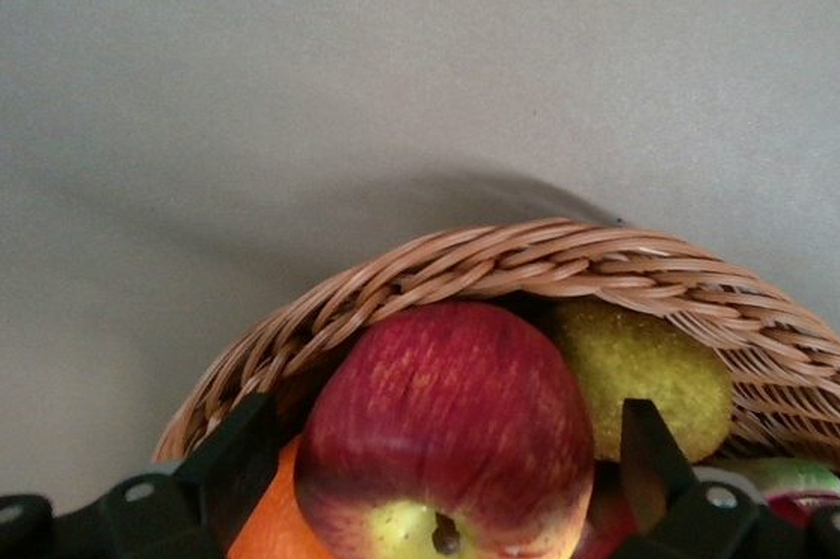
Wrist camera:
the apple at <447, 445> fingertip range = 4.4 cm
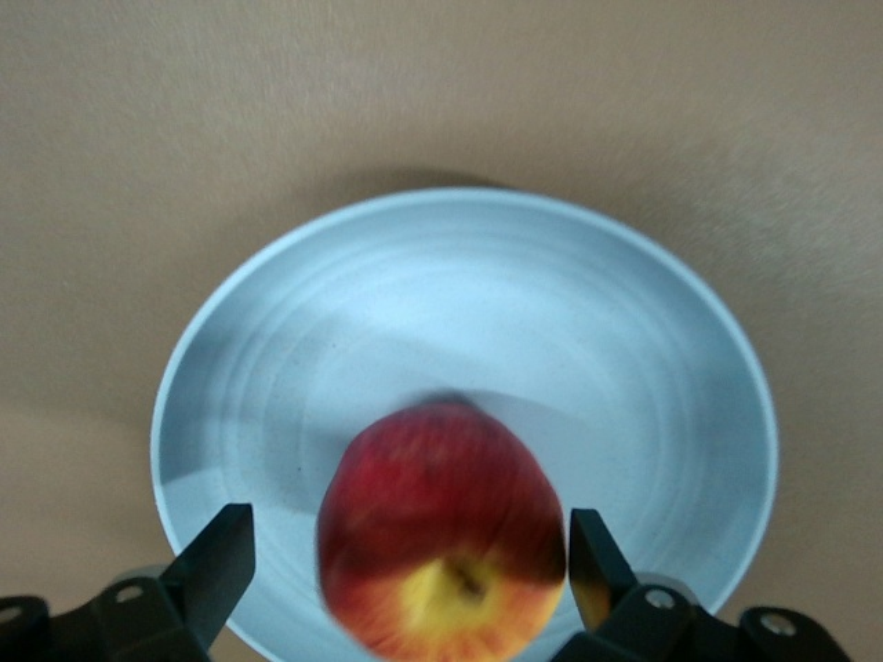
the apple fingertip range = 3.6 cm
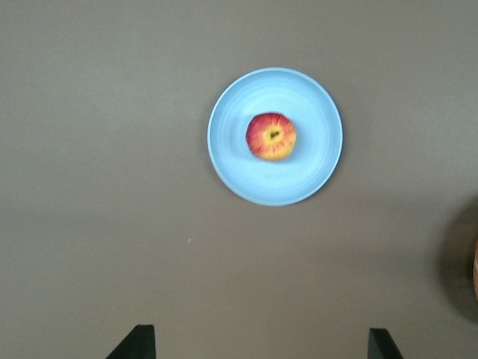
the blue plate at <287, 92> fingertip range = 44.4 cm
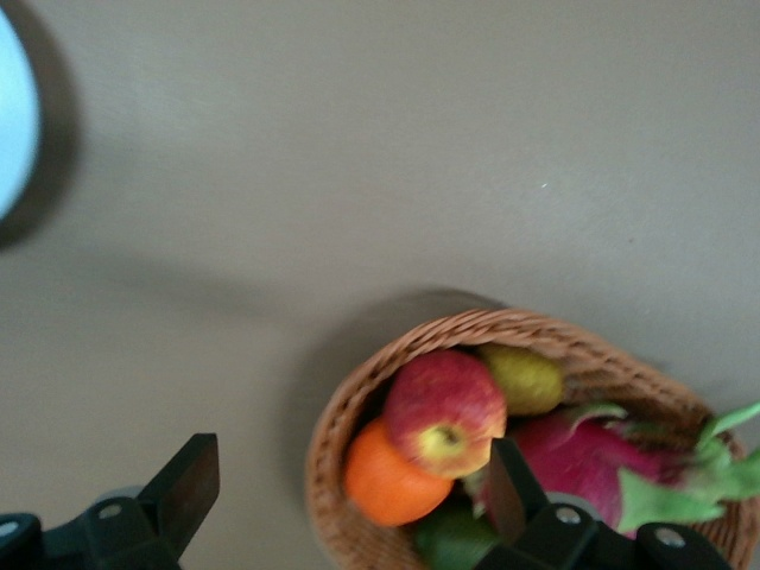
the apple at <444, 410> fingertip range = 10.2 cm
